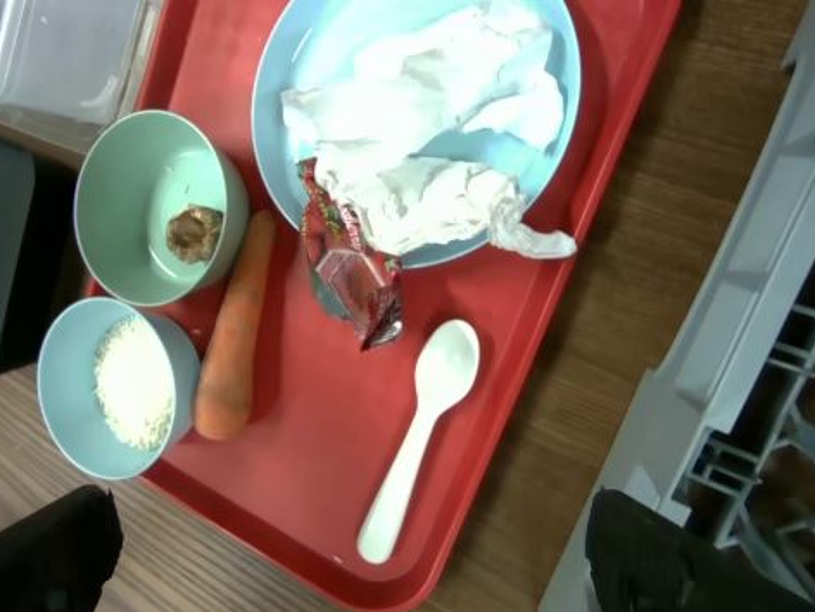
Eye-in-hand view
**Question:** If the wrist camera were aimed at the carrot at (x=225, y=391), which way should it pan to aim at the red wrapper at (x=356, y=274), right or left?
[A] right [B] left
**Answer:** [A] right

**Question:** Looking through the camera, which side of the white tissue at (x=451, y=76) does the carrot at (x=225, y=391) not sit on, left or right?
[A] right [B] left
**Answer:** [A] right

